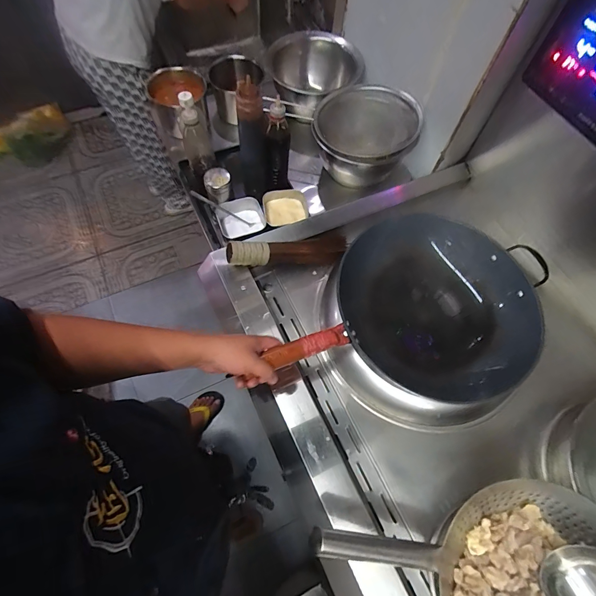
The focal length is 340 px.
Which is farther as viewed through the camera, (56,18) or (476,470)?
(56,18)

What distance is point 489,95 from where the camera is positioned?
71.6 centimetres

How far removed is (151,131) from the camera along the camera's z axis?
48.65 inches

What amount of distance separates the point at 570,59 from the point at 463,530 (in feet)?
2.641

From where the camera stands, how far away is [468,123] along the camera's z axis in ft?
2.536

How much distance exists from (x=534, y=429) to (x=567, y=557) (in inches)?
8.39

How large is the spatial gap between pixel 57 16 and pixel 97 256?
2.893 feet

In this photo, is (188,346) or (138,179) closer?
(188,346)

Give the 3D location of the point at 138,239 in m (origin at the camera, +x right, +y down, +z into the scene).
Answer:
(-0.766, -0.282, 1.647)

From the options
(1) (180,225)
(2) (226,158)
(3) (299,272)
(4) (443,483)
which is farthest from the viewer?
(1) (180,225)

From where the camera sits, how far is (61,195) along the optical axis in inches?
64.14

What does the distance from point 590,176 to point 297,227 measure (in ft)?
2.630

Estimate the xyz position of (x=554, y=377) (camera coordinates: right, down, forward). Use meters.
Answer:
(0.528, 0.164, 0.705)

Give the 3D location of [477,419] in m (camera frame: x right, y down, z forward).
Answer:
(0.349, 0.236, 0.664)

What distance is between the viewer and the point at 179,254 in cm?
165.9

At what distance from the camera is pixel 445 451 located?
2.123ft

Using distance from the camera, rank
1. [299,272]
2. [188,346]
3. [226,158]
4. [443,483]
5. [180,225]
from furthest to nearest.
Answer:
[180,225], [226,158], [299,272], [443,483], [188,346]

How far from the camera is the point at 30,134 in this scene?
1507 millimetres

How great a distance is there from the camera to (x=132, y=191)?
5.538ft

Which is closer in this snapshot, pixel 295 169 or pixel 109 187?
pixel 295 169

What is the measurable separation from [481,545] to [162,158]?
1.514m

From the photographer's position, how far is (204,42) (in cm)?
129.6

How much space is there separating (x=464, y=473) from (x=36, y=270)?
177.0cm
